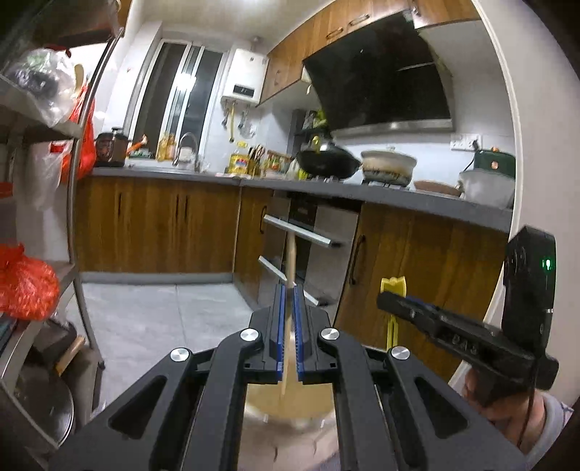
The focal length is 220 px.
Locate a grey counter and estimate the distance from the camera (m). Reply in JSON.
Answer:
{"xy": [398, 198], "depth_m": 0.474}

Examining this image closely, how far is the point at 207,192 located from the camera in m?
1.38

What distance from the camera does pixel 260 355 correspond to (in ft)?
0.24

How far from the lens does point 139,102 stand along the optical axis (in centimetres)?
142.8

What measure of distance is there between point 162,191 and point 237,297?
857mm

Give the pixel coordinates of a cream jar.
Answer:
(290,402)

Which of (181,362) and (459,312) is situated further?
(459,312)

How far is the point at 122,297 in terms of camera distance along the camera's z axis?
1083mm

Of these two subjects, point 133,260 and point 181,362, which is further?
point 133,260

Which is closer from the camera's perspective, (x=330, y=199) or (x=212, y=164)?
(x=330, y=199)

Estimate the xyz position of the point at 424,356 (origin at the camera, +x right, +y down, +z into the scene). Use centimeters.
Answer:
(32.5, 28.1, 40.2)

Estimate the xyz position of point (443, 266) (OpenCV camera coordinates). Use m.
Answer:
(0.337, 0.062, 0.394)

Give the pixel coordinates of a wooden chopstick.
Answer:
(289, 304)

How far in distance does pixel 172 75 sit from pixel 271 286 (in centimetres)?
211.2

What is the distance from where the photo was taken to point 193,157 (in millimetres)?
1682

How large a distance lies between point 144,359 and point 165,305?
19.31 inches

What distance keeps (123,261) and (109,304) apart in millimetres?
323

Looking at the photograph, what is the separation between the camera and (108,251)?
1.11m

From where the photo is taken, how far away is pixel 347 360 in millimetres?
64

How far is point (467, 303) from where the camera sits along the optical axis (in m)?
0.33
